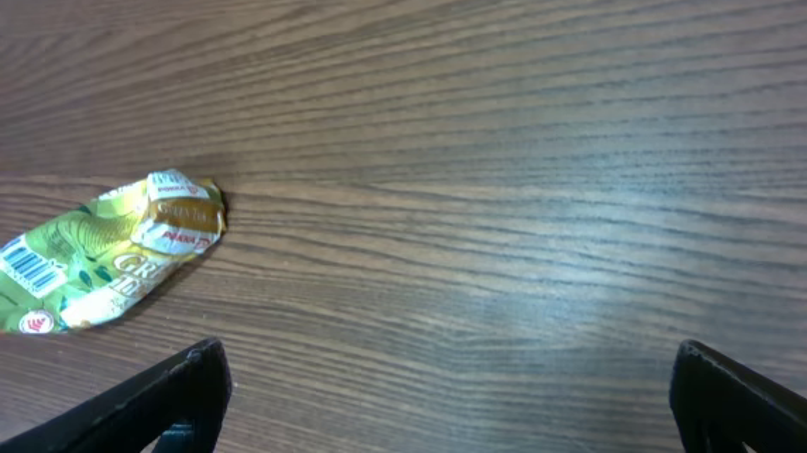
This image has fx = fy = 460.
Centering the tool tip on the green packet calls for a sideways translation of 201mm to the left.
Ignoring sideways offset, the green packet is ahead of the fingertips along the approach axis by 140mm.
